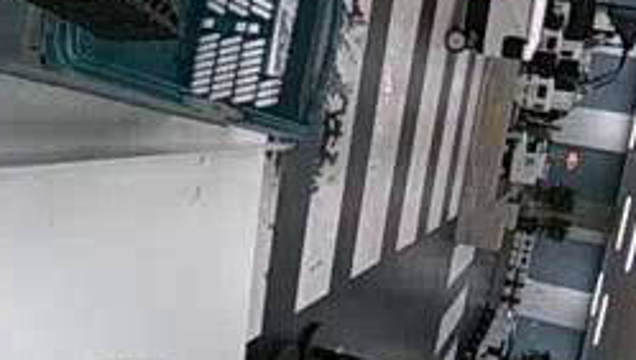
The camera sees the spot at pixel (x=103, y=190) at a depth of 0.54 metres.
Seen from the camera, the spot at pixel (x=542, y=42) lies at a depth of 8.49 metres.
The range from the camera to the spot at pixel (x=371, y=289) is 3.97 metres.
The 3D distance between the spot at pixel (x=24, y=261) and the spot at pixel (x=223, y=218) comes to 0.27 metres.
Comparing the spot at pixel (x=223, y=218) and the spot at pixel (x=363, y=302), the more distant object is the spot at pixel (x=363, y=302).
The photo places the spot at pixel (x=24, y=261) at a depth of 0.48 metres.
